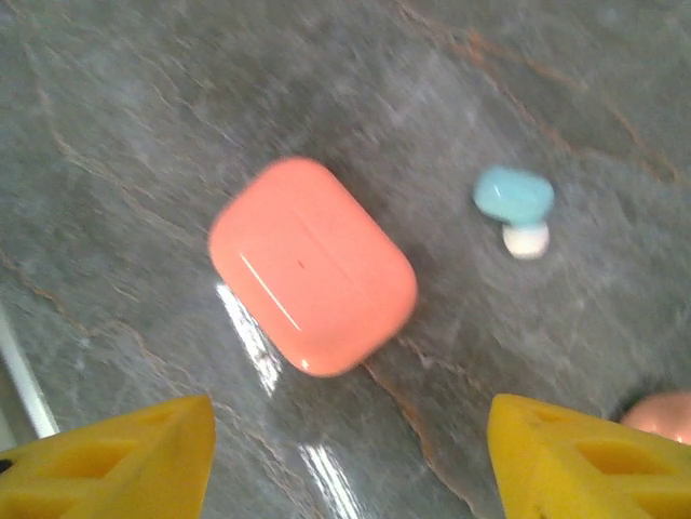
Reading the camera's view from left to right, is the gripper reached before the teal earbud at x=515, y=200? yes
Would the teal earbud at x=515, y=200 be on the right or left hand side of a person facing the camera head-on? left
